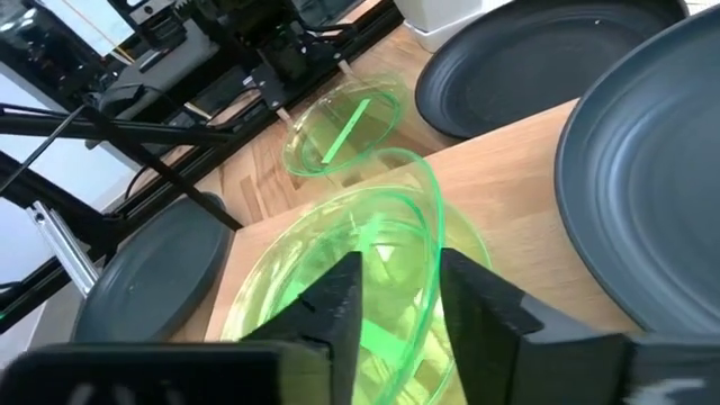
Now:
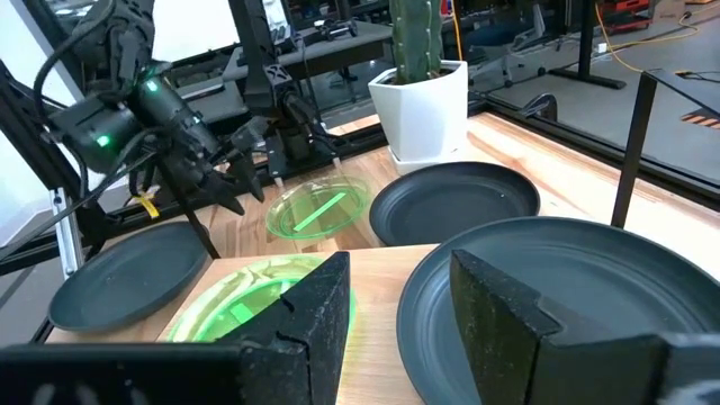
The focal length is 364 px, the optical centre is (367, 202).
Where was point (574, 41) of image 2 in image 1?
out of view
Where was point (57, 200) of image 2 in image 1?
[40, 217]
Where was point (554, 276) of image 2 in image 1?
out of view
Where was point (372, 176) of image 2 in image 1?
[397, 66]
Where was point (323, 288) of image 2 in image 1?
on the gripper
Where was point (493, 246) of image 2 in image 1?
[673, 74]
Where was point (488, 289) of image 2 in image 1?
on the gripper
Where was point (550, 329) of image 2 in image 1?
on the gripper
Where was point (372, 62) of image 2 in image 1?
out of view
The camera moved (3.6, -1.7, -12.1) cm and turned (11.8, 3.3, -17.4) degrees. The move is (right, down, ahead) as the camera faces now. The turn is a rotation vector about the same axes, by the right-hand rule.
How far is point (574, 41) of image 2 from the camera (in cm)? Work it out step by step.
Same point in image 1: out of view, so can't triangulate
Depth ≈ 365.8 cm
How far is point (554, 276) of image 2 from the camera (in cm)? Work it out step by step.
Same point in image 1: out of view, so can't triangulate
Depth ≈ 28.3 cm
